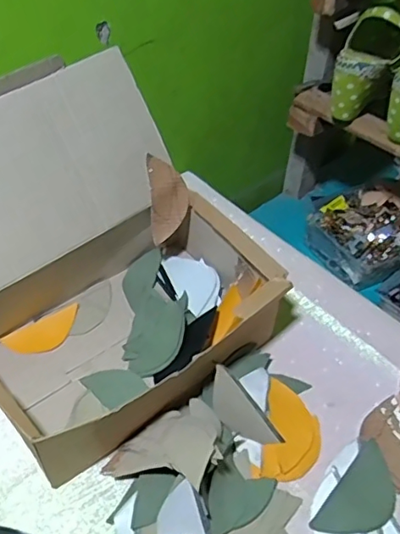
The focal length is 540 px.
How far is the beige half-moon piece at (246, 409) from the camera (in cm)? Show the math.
Endpoints: (216, 365), (280, 442)
True size: about 10.6 cm
Size in pixels = sqrt((280 - 216)^2 + (442 - 365)^2) = 100 px
Depth = focal length * true size / size in pixels = 540 * 10.6 / 100 = 57.2 cm
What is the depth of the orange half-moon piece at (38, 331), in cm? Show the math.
Endpoints: (0, 342), (78, 304)
True size: about 11.0 cm
Size in pixels = sqrt((78 - 0)^2 + (342 - 304)^2) = 87 px
Depth = focal length * true size / size in pixels = 540 * 11.0 / 87 = 68.3 cm
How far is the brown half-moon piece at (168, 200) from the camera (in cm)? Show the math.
Endpoints: (156, 156), (163, 246)
True size: about 11.5 cm
Size in pixels = sqrt((163 - 156)^2 + (246 - 156)^2) = 90 px
Depth = focal length * true size / size in pixels = 540 * 11.5 / 90 = 69.0 cm
